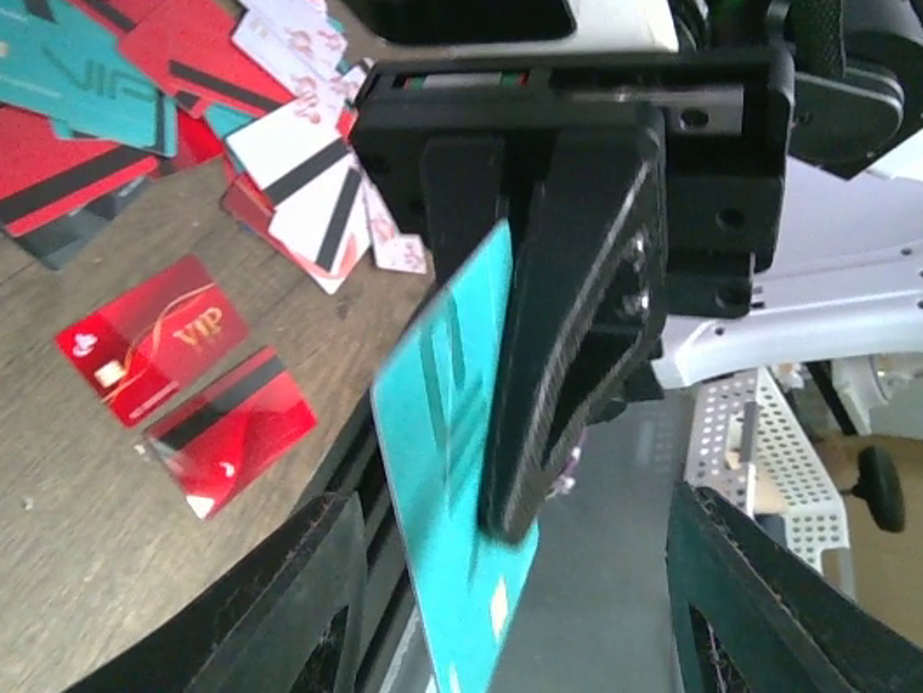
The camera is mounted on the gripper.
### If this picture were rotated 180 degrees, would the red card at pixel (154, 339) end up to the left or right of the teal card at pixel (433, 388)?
right

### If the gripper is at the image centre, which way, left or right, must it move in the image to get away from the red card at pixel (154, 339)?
right

